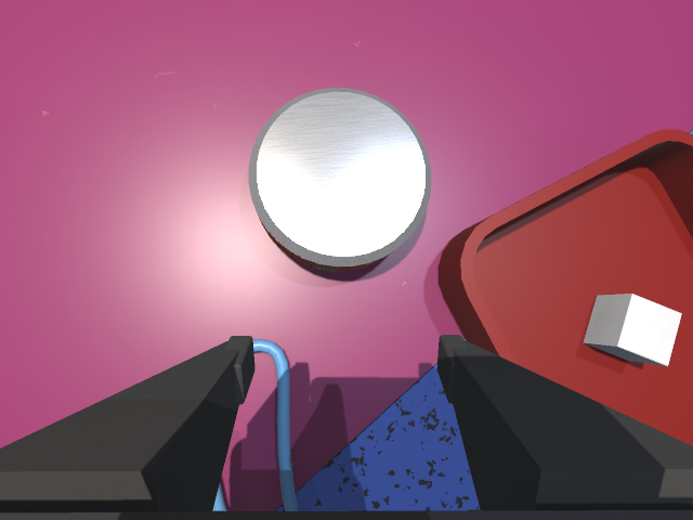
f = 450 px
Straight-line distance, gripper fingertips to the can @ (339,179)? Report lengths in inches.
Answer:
about 3.9 in
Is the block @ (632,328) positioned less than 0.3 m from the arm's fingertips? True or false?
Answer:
true
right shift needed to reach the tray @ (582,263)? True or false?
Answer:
true
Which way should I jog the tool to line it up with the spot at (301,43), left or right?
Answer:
left
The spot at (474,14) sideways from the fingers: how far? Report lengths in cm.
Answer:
right by 7.4 cm
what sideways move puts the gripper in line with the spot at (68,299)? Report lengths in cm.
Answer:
left by 13.5 cm
